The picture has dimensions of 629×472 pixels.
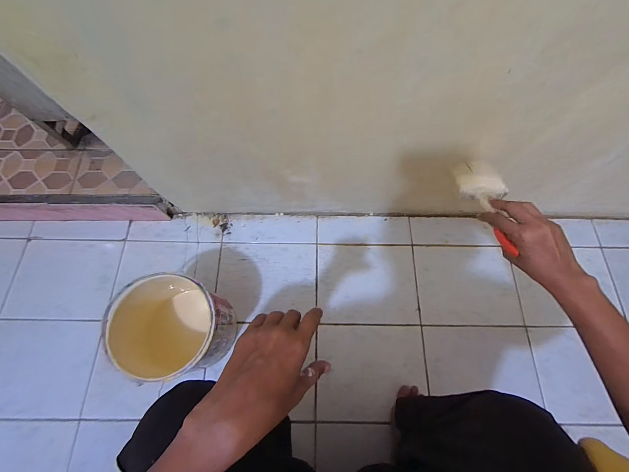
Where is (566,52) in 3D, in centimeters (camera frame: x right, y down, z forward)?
(29.4, -21.4, 33.3)

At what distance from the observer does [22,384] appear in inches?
25.50

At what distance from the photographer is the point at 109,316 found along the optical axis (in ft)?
1.727

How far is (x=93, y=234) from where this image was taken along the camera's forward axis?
0.789 metres

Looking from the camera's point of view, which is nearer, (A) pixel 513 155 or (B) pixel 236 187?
(A) pixel 513 155

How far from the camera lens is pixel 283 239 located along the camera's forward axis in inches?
29.60

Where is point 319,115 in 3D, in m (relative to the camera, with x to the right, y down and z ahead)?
(0.008, -0.183, 0.437)

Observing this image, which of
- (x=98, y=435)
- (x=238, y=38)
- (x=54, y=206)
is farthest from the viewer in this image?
(x=54, y=206)

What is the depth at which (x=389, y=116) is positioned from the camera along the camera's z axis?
0.436 meters

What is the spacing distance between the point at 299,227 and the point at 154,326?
404 millimetres

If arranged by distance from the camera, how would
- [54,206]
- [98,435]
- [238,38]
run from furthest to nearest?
[54,206]
[98,435]
[238,38]

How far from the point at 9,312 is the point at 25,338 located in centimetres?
12.6

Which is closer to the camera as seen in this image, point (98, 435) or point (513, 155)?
point (513, 155)

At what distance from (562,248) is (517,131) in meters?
0.205

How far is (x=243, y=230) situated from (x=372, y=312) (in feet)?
1.275

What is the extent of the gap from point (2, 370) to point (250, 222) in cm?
65.0

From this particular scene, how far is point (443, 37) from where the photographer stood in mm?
313

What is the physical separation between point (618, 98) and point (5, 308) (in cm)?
128.1

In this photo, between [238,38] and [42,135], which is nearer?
[238,38]

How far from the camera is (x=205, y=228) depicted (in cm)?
76.0

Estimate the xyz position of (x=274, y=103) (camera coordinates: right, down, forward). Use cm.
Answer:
(-5.7, -18.9, 40.7)

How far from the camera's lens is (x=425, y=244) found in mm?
739

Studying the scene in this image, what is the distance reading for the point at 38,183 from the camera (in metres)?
0.681
